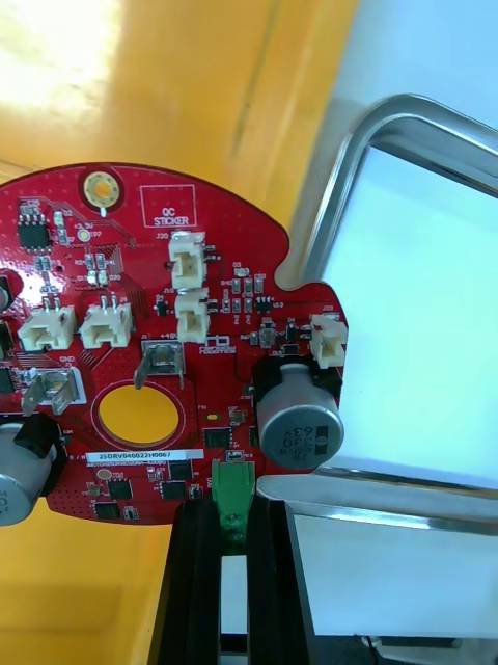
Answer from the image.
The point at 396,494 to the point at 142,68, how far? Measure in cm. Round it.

about 32 cm

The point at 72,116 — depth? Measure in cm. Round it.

about 20 cm

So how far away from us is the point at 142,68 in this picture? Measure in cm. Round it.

about 20 cm

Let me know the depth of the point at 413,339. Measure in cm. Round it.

about 28 cm

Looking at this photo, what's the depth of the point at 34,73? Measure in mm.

about 196 mm

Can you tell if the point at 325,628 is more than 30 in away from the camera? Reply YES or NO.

NO

